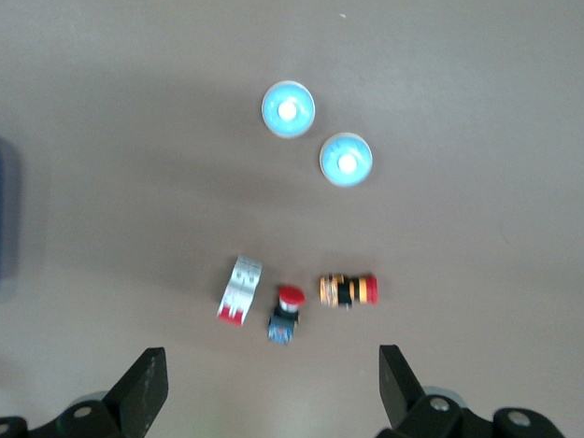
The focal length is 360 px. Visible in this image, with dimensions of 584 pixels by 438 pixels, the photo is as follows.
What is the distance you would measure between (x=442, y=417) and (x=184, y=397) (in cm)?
59.4

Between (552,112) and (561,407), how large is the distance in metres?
0.449

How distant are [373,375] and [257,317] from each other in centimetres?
20.2

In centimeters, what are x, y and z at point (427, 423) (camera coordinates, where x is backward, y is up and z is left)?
(-9.5, -5.5, -3.6)

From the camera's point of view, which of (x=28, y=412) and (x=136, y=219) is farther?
(x=28, y=412)

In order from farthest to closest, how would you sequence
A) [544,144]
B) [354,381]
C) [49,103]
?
[354,381] > [49,103] > [544,144]

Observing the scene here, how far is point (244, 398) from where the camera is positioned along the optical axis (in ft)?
1.922

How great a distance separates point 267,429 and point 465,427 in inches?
23.35

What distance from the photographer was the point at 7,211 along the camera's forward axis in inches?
20.16

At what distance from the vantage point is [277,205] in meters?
0.481

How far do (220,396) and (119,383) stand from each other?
0.528 m

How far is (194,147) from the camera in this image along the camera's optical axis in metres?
0.465

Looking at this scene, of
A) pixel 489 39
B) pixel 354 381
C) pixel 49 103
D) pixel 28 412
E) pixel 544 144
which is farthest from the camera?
pixel 28 412

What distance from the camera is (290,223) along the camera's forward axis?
1.599 ft

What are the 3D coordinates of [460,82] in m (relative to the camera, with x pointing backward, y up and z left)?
(-0.418, 0.160, -0.197)

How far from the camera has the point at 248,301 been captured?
0.459 m

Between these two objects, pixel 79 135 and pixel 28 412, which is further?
pixel 28 412

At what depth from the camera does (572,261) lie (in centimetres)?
47.4

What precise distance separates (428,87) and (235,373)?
494mm

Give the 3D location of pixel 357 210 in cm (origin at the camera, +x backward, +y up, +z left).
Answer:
(-47.5, 1.1, -8.6)

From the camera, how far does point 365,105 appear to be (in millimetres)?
435

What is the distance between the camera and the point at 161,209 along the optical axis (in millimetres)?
494

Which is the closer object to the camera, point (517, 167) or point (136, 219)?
point (517, 167)
